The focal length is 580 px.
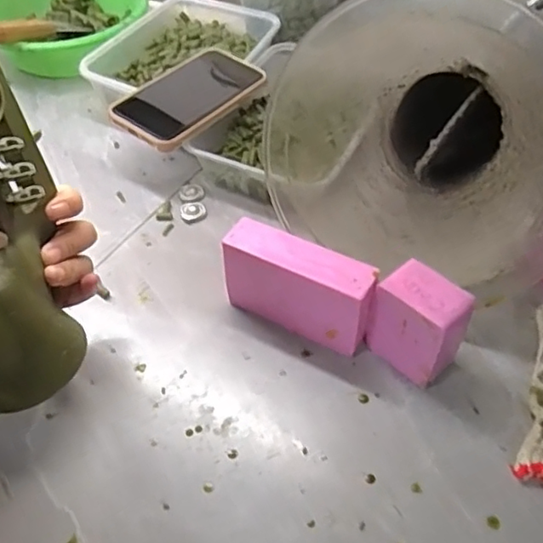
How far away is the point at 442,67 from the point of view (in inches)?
17.44

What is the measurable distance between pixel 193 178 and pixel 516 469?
0.37 m

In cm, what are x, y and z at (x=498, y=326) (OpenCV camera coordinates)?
(16.9, 4.1, 43.4)

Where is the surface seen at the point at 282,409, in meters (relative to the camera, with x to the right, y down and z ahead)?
(0.008, 0.094, 0.393)

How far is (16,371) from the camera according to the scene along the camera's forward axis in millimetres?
321

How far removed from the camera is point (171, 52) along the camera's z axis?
65.7 centimetres

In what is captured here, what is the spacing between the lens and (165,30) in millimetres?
672

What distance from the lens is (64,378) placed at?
0.35 metres

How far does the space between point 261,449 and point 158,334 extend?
12.1 cm

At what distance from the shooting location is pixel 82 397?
400 millimetres

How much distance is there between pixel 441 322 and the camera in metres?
0.36

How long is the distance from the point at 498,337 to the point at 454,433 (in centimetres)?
9.0

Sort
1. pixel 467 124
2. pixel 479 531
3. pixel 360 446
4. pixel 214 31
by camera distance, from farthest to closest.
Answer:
pixel 214 31 → pixel 467 124 → pixel 360 446 → pixel 479 531

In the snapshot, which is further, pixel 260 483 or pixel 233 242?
pixel 233 242

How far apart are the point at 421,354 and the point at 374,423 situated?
55 millimetres

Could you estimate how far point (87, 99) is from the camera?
65.8 cm

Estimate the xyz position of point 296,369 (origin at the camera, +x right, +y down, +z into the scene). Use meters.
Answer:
(0.018, 0.071, 0.416)

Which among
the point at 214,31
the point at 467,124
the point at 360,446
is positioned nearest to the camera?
the point at 360,446

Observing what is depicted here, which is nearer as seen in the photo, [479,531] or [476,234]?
[479,531]

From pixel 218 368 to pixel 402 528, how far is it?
160 millimetres

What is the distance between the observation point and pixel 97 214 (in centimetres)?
52.8

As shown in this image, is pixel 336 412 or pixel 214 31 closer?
pixel 336 412

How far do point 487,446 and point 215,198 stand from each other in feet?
1.04
